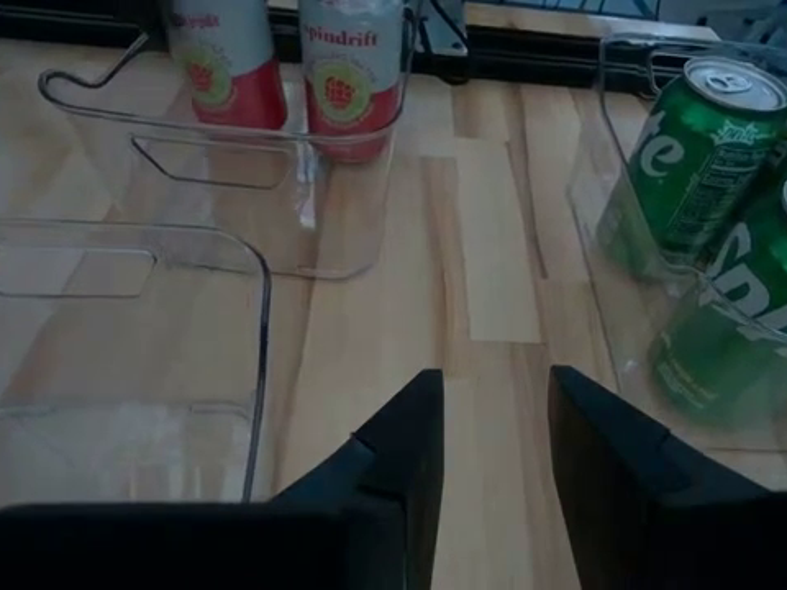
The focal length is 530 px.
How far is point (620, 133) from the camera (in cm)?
47.0
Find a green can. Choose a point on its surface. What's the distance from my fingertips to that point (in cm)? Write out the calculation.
Where the fingertips would meet: pixel (488, 388), depth ~ 10.9 cm
Green can: pixel (717, 115), depth ~ 26.0 cm
Forward = object depth - fingertip depth = 26.0 - 10.9 = 15.1 cm
Right of the fingertips ~ 12.7 cm
Down from the fingertips ~ -10.8 cm
Total distance = sqrt(forward**2 + right**2 + down**2) = sqrt(15.1**2 + 12.7**2 + (-10.8)**2) = 22.5 cm
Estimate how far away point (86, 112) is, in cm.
40.0
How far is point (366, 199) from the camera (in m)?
0.38
